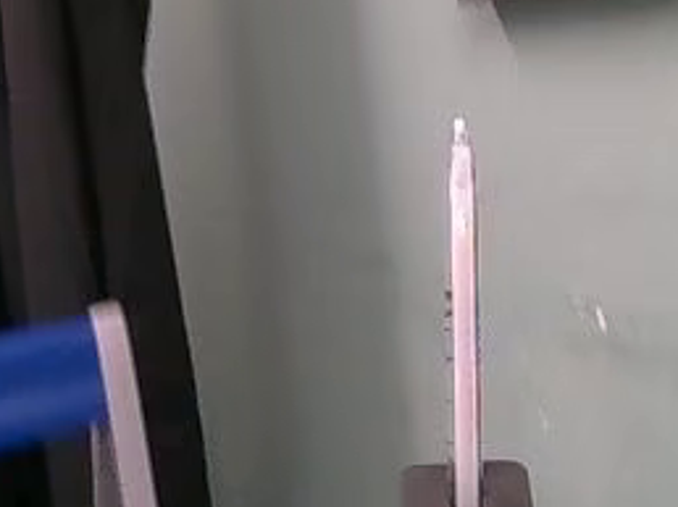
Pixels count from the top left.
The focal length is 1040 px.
From where this photo was taken, how far away is pixel (x=311, y=300) (inches)? Digits only. -> 53.0
Which is the more faraway one, pixel (x=316, y=235) or pixel (x=151, y=166)? -> pixel (x=316, y=235)
How distant is pixel (x=568, y=311) from pixel (x=27, y=240) (inches)? Digits only. -> 21.5
As seen in the photo, which lies farther from the camera: pixel (x=658, y=411) or pixel (x=27, y=240)? -> pixel (x=27, y=240)
What depth does the camera see pixel (x=632, y=9) at (inches)? Digits only. -> 31.9
Pixel (x=568, y=311) is less than 70 inches from camera, true? (yes/no) -> Yes
